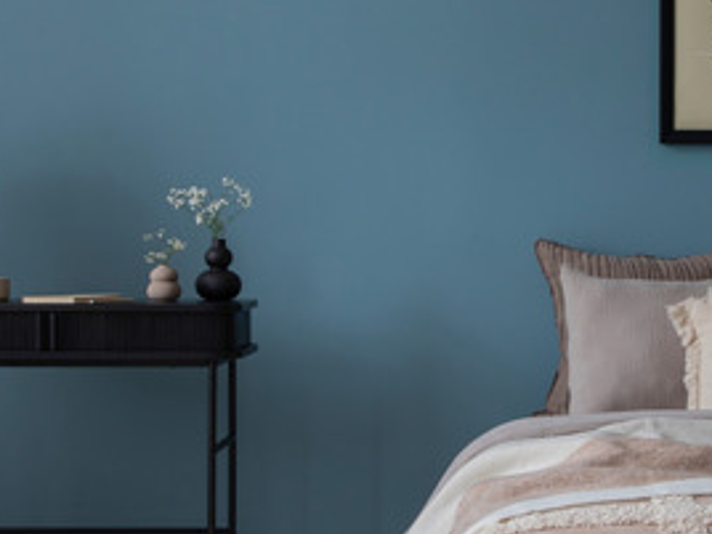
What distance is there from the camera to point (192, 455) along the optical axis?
5620 millimetres

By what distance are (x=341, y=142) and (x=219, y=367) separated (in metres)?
0.79

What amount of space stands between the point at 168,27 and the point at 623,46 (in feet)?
4.45

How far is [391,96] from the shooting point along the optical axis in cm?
556

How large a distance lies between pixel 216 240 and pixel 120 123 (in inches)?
26.2

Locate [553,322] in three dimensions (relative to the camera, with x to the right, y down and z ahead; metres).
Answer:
(0.59, 0.17, 5.53)

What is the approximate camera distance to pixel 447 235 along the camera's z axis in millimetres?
5555

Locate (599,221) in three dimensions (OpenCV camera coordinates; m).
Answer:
(0.73, -0.14, 5.51)

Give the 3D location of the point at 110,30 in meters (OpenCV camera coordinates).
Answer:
(-0.73, -0.70, 5.63)

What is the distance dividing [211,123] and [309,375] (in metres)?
0.81

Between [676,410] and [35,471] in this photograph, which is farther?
[35,471]

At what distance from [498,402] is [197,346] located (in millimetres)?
1051

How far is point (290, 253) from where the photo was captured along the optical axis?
5.59 m

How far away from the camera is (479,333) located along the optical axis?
18.2 feet

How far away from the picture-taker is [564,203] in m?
5.52

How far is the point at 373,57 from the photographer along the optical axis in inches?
219

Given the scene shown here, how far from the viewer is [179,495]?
564 centimetres

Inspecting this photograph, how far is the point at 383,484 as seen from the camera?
5583 mm

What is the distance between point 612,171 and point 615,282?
0.50 m

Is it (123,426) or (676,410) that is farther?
(123,426)
